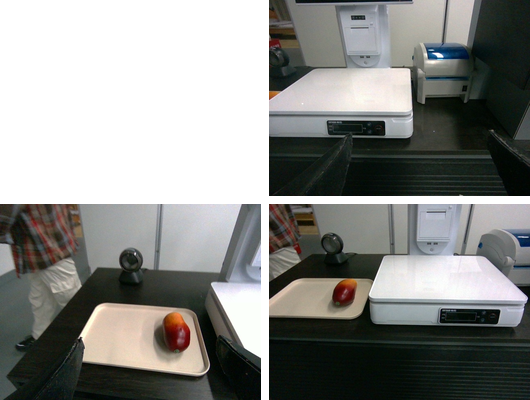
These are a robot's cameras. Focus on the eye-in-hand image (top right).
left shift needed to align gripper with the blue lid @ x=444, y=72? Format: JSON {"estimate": false}
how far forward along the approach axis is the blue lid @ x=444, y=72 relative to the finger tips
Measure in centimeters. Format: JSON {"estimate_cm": 39.4}
